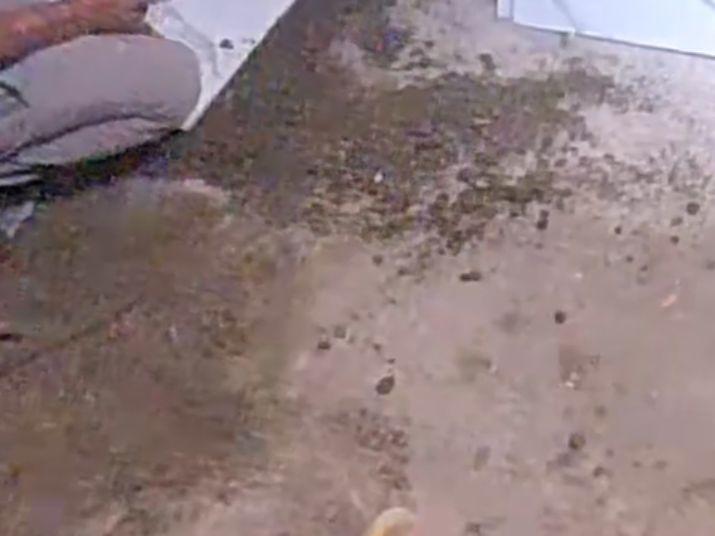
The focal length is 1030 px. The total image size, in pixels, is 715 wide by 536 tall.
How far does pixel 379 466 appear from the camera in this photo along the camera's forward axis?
1155 mm

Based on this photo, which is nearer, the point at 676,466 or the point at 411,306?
the point at 676,466

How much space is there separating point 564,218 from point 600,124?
6.89 inches

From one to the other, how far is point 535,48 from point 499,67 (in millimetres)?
67

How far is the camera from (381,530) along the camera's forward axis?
553 millimetres

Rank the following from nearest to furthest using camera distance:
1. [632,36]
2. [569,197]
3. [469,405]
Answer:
[469,405]
[569,197]
[632,36]

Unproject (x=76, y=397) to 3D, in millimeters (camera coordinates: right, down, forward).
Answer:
(-319, 147, 1261)

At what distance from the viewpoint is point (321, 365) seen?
1.249 metres

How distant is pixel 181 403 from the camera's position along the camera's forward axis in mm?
1237

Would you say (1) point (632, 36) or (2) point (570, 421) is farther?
(1) point (632, 36)

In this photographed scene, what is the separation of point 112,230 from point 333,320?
12.68 inches

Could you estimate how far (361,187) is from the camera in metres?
1.397

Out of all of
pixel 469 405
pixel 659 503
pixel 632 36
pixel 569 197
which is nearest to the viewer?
pixel 659 503

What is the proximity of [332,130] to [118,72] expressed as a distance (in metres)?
0.301

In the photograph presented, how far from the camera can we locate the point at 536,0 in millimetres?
1510

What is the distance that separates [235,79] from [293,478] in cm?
64.3

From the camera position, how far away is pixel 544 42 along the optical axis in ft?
4.963

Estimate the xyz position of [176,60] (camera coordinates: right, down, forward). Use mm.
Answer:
(-233, -272, 1364)

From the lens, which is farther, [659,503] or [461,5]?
[461,5]

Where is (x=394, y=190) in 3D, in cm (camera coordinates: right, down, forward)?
(5.1, -10.5, 138.6)

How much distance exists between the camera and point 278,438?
3.927ft

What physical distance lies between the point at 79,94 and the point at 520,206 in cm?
57.2

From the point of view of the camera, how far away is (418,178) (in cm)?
139.2
